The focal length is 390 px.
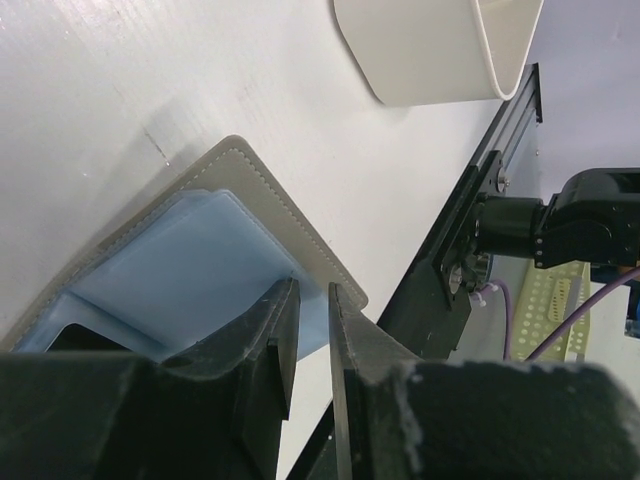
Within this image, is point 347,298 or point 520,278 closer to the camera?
point 347,298

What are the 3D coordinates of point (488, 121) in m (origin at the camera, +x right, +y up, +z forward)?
(0.185, 0.138, 0.439)

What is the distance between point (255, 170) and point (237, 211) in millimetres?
14

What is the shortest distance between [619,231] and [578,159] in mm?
375

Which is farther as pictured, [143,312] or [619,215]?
[619,215]

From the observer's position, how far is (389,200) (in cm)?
28.5

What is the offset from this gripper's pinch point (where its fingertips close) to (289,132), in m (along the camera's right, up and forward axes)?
(-0.013, 0.073, 0.049)

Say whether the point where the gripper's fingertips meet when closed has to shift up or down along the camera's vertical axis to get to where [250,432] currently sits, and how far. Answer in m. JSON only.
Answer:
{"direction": "down", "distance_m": 0.017}

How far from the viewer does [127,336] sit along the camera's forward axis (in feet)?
0.437

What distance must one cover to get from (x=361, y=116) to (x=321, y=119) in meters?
0.040

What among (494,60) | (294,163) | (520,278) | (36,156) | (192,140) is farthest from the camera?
(520,278)

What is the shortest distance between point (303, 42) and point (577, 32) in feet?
1.641

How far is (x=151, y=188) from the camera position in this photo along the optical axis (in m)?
0.146

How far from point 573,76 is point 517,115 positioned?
0.114 metres

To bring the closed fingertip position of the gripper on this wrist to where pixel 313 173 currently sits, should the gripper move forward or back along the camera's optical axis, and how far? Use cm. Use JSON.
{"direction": "forward", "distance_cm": 6.7}

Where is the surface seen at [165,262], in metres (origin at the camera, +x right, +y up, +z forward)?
(-0.051, -0.006, 0.124)

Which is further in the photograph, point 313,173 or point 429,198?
point 429,198

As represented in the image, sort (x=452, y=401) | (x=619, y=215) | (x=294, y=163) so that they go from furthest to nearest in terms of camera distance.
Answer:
(x=619, y=215) > (x=294, y=163) > (x=452, y=401)

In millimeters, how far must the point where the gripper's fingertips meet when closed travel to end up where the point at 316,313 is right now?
12

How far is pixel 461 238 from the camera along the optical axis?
383 mm

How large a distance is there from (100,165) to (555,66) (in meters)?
0.629

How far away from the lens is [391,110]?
0.273m

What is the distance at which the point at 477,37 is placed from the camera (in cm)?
18.1

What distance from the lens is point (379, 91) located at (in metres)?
0.245

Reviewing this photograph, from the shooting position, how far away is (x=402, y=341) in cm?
32.2

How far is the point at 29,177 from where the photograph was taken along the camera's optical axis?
11.6cm

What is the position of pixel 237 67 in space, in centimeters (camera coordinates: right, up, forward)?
(-3.8, 7.7, 17.0)
